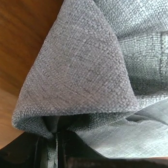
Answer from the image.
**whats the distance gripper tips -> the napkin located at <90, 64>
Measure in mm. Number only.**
80

